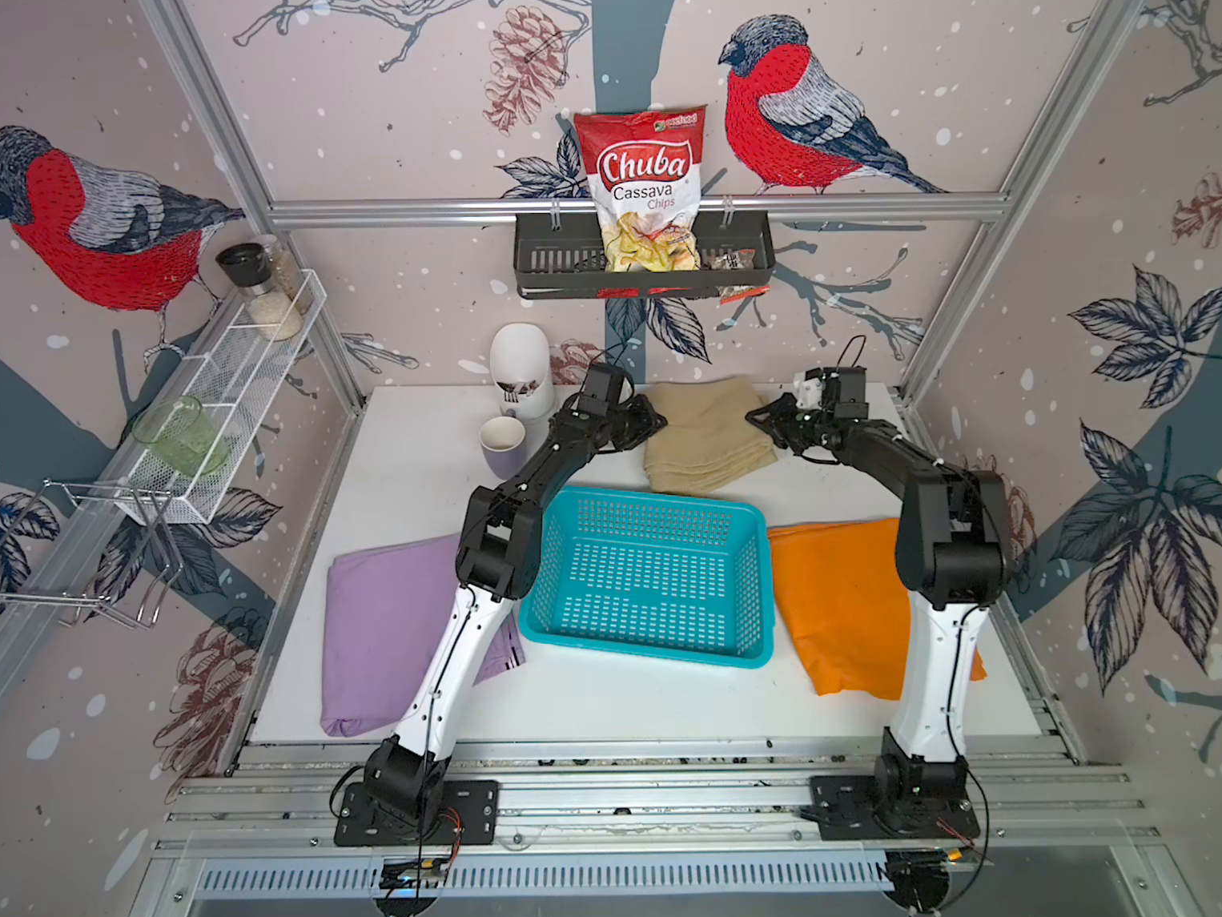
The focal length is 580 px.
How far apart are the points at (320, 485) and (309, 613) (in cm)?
30.3
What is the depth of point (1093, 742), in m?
0.83
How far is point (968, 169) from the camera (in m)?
0.93
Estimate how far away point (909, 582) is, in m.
0.62
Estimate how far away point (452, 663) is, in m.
0.69
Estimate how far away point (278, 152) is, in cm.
89.9
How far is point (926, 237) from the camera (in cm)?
102.6
